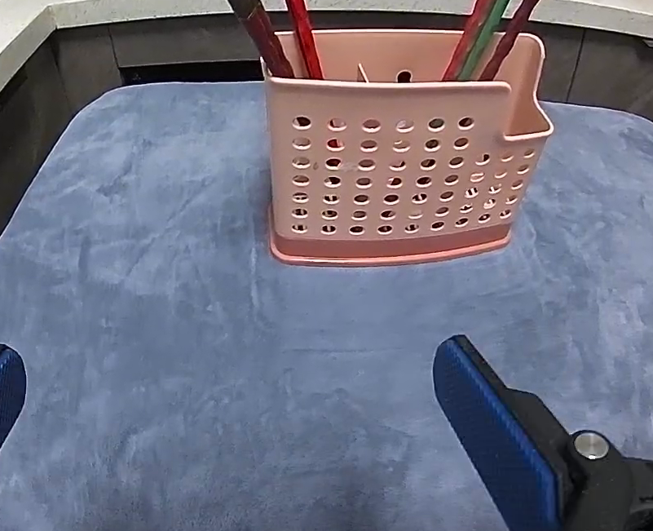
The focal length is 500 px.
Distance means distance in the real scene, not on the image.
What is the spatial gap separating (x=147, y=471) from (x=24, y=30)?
55.1 cm

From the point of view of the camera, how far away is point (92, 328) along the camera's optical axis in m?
0.30

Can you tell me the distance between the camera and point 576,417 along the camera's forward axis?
0.28 metres

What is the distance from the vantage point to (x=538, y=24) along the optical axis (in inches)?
24.69

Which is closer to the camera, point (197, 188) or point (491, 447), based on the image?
point (491, 447)

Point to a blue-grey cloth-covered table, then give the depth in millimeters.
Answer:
[224,401], 281 millimeters

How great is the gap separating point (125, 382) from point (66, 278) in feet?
0.33

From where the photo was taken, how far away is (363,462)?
0.27 m

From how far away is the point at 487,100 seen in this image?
0.26m

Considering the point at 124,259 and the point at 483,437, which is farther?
the point at 124,259

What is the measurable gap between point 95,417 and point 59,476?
4.3 centimetres

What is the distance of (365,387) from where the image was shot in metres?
0.29

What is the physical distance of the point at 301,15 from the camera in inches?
10.31

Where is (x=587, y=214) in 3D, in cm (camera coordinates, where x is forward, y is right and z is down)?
(39.8, 23.2, -3.5)

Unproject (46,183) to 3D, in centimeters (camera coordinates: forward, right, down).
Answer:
(39.0, -24.7, -6.9)

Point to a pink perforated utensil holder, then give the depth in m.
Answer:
(403, 181), 0.299 m

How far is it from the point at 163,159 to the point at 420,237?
0.23 m

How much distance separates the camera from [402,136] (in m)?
0.27
